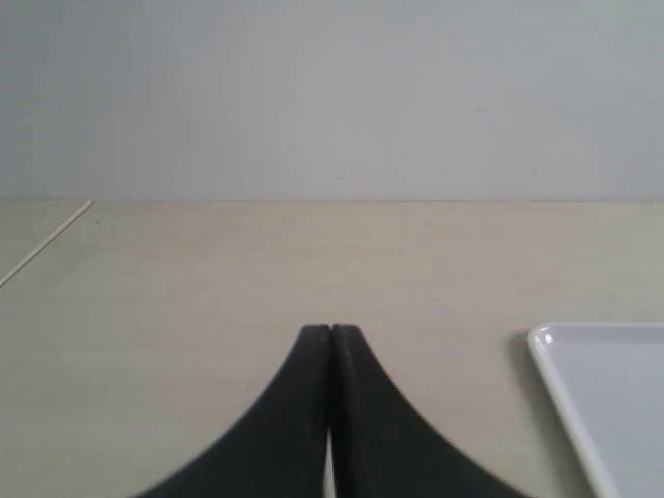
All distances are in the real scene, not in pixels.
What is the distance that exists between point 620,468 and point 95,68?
654mm

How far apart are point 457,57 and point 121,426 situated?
509mm

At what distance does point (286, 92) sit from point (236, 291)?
26.2 centimetres

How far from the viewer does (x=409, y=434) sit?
0.074 m

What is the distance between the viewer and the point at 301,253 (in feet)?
1.906

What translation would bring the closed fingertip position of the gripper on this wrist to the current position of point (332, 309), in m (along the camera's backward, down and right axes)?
(-0.362, 0.047, 0.001)

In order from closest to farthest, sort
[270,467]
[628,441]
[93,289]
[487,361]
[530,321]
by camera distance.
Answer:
[270,467] < [628,441] < [487,361] < [530,321] < [93,289]

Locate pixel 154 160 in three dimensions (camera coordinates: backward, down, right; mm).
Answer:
(-687, -88, -236)

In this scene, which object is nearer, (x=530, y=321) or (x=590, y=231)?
(x=530, y=321)

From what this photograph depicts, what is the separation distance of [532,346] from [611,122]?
361 millimetres

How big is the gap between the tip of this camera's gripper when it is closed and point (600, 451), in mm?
295

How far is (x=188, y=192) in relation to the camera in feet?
2.328

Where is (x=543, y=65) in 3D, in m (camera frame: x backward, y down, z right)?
(-0.604, -0.188, 0.250)

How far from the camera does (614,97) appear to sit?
61.8 cm

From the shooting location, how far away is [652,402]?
36.9 centimetres

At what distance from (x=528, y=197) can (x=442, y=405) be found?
404 millimetres

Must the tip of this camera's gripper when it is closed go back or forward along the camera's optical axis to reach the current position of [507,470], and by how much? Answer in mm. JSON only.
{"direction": "forward", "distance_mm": 204}

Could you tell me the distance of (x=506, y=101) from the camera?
0.626 metres

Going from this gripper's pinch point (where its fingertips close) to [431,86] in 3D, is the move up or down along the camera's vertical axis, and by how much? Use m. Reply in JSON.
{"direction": "up", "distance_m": 0.201}

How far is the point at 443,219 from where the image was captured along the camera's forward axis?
649 millimetres

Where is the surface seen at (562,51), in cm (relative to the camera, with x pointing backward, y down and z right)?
(-59.4, -20.1, 26.8)

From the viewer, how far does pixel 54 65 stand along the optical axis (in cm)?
62.9

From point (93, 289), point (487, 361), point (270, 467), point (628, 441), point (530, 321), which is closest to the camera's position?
point (270, 467)

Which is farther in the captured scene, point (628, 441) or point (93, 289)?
point (93, 289)

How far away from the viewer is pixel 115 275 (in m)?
0.550

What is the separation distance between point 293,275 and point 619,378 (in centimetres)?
30.4
